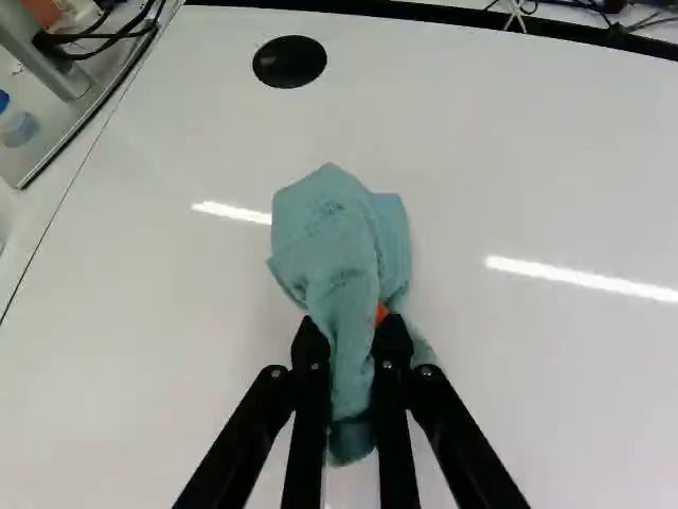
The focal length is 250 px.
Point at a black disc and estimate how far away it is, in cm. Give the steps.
Position in the image: (290, 60)
Edge pixels: (253, 62), (326, 62)
Size in the image = 326 - 253 = 73 px
Actual size ~ 8.5 cm
Depth = focal length * actual size / size in the image = 250 * 8.5 / 73 = 29.1 cm
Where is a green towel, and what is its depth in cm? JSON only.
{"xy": [340, 235], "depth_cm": 14.4}
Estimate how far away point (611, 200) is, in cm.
22.4
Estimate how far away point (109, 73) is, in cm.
33.8
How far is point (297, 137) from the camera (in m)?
0.255
